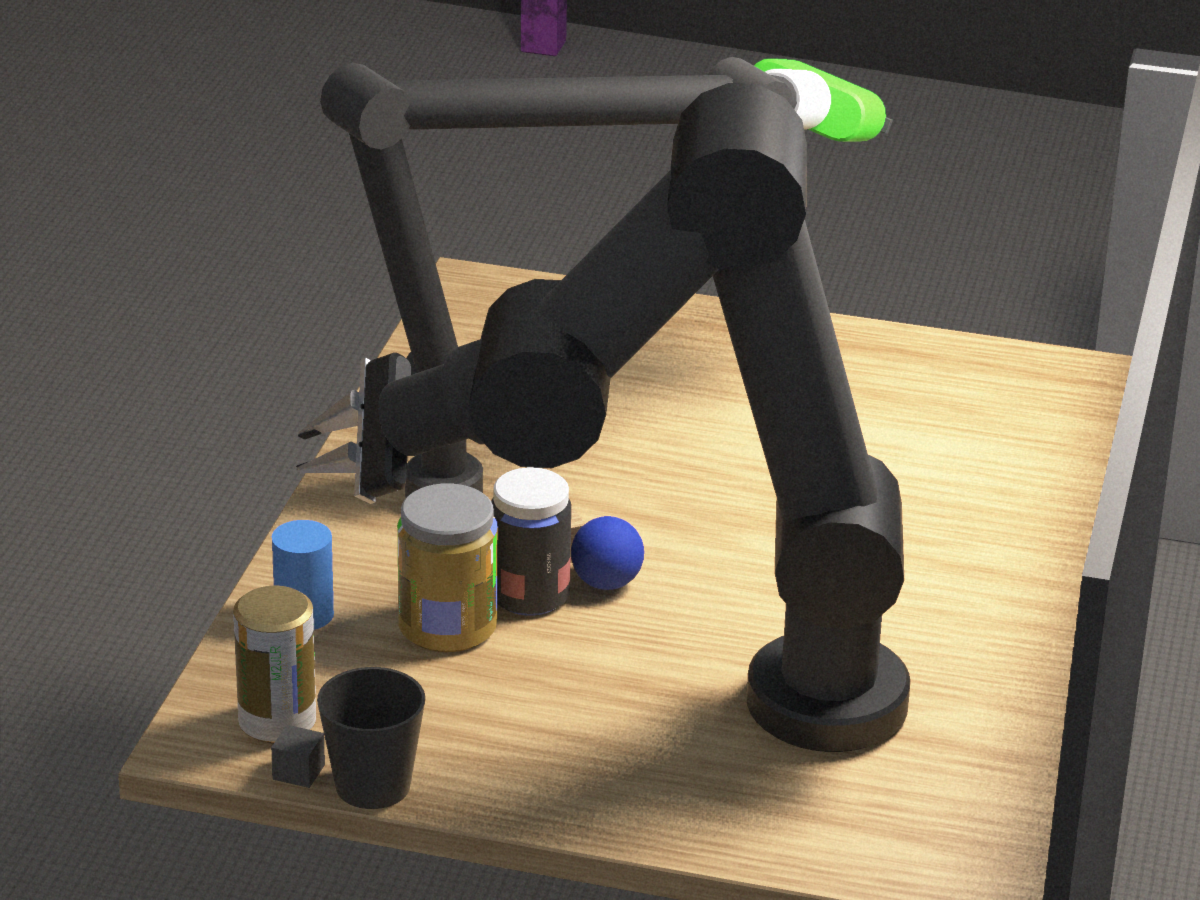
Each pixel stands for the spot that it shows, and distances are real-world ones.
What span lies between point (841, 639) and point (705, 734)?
0.148 meters

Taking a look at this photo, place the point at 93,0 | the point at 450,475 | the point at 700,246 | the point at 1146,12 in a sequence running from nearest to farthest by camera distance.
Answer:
the point at 700,246 → the point at 450,475 → the point at 1146,12 → the point at 93,0

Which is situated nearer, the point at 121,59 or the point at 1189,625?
the point at 1189,625

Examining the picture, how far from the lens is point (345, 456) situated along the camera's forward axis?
2.661 metres

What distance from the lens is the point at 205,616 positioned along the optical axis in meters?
4.297

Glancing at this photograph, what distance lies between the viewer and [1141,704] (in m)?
4.178

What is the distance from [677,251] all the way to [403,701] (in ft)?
1.515

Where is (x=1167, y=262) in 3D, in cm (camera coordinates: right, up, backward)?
(48.4, 16.0, -279.0)

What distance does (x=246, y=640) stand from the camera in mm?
2715

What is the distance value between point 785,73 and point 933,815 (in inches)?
27.98

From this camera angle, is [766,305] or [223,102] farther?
[223,102]

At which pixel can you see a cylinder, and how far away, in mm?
[306,564], 2870 mm

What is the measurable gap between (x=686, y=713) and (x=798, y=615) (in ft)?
0.539

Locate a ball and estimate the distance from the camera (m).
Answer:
(607,552), 2.930 m

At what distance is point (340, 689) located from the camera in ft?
8.870

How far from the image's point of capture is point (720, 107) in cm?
255.4

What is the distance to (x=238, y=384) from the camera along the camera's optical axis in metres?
4.799

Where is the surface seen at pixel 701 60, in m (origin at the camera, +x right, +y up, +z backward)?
(0.179, 0.687, -5.773)

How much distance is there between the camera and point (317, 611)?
290.1 cm
